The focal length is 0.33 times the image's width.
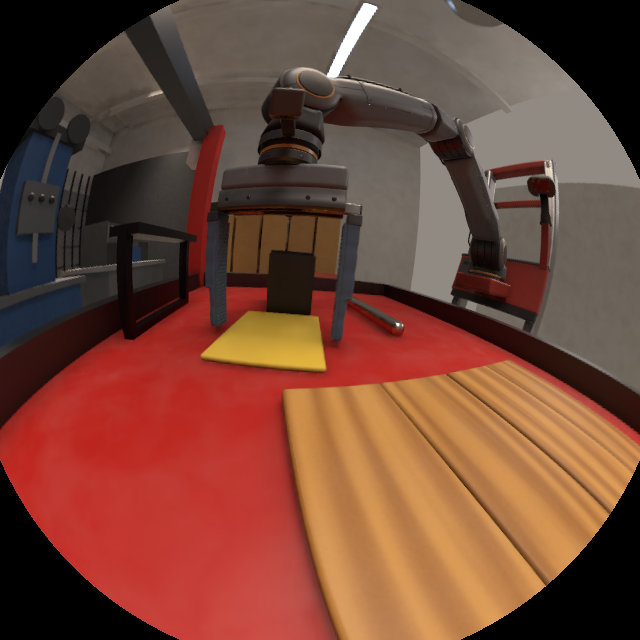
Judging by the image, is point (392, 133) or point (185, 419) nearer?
point (185, 419)

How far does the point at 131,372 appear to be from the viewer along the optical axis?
0.118m

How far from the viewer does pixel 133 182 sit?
247.4cm

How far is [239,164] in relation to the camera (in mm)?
3299

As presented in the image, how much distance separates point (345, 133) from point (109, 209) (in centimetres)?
562.4

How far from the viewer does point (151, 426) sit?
8.0 centimetres

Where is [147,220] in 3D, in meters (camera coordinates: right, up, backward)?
(-3.442, 1.986, -2.868)

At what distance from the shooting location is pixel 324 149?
355.9 cm

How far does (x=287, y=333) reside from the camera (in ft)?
0.767

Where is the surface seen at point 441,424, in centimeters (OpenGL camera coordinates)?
(7.1, -6.1, -9.8)

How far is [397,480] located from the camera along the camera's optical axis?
2.56 inches

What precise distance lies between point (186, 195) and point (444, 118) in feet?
14.385

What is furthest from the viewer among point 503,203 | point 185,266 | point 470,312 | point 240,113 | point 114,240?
point 240,113

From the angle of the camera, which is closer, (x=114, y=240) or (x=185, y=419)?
(x=185, y=419)

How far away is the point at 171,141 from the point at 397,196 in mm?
5542

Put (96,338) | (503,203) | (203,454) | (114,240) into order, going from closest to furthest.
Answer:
(203,454), (96,338), (503,203), (114,240)

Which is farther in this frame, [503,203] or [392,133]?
[392,133]

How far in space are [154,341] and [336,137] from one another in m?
5.353

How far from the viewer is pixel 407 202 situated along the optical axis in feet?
14.156

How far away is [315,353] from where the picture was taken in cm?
19.1

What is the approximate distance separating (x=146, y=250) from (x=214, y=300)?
395.9 centimetres

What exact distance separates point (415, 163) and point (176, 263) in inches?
239.77

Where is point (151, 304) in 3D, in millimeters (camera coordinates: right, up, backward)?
(-276, 25, -268)
